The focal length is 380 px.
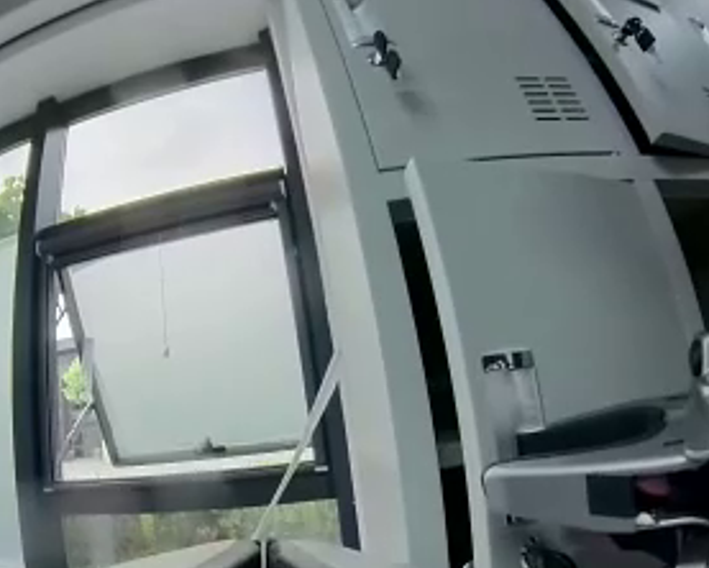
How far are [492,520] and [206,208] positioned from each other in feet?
3.87

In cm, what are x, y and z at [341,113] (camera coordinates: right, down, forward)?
(-0.8, -16.9, 38.3)

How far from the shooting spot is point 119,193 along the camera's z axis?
1.29 m

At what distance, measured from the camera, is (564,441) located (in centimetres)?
22.2

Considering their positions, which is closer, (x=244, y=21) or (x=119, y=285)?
(x=119, y=285)

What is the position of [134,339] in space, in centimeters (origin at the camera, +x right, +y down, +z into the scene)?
(-72.0, 16.7, 113.6)

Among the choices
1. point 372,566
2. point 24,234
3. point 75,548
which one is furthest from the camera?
point 24,234

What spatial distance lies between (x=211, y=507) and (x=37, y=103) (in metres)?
1.83

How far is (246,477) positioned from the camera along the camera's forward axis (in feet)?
3.03

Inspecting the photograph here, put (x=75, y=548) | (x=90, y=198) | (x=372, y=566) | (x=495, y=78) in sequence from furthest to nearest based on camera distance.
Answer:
(x=90, y=198) → (x=75, y=548) → (x=495, y=78) → (x=372, y=566)

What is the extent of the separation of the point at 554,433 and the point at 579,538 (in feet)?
0.26

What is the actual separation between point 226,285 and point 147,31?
106.5 centimetres

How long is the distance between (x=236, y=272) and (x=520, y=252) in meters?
1.01

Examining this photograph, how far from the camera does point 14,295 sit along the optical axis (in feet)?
3.38

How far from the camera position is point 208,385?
1.11m

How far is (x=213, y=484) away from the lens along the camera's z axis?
2.984 feet

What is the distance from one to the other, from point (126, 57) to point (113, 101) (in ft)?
0.63

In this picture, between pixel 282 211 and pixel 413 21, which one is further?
pixel 282 211

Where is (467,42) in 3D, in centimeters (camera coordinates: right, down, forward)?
(13.6, -27.7, 43.1)

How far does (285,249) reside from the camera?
3.778ft

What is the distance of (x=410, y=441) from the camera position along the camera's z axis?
280 millimetres

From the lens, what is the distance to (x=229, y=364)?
1126 millimetres

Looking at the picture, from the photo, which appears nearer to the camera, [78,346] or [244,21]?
[78,346]
